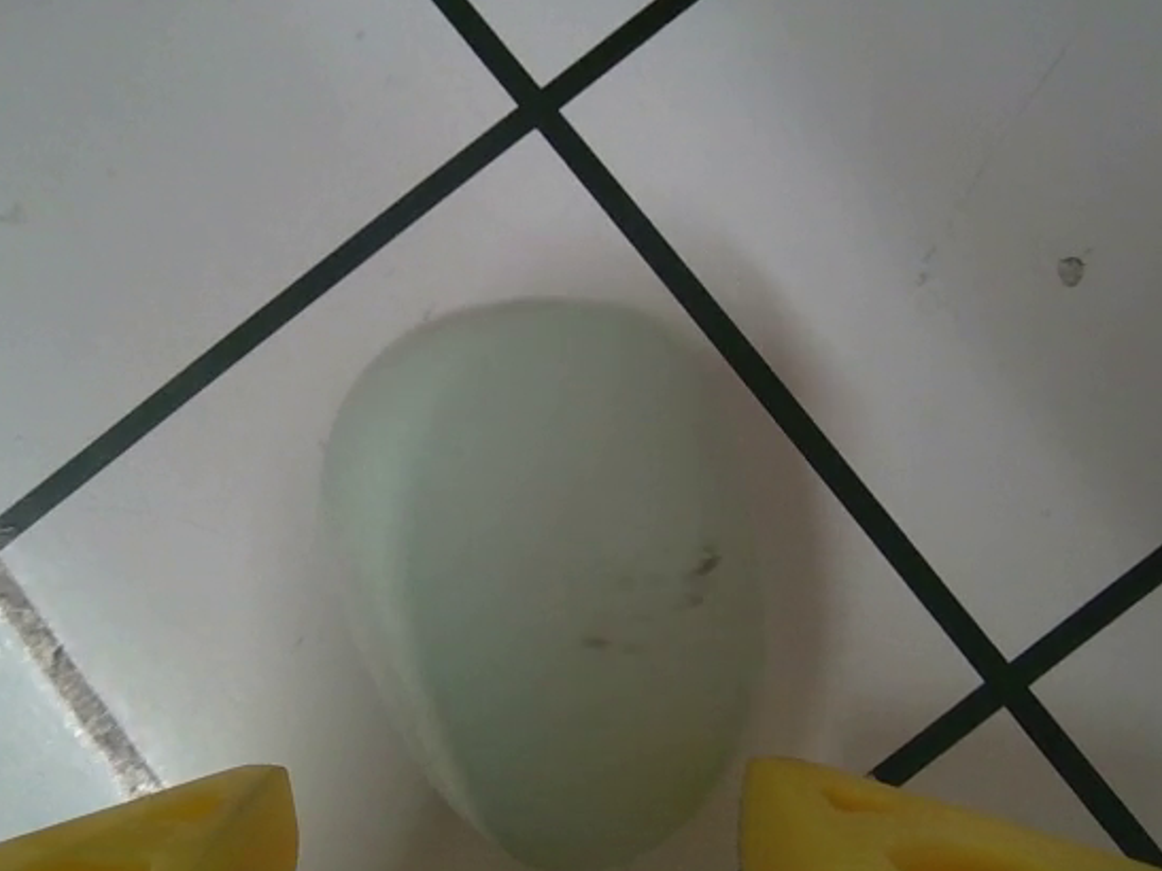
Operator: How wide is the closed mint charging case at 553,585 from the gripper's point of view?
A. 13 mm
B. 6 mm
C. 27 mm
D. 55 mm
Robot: D
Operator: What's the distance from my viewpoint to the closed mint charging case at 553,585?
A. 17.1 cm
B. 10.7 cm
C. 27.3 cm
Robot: B
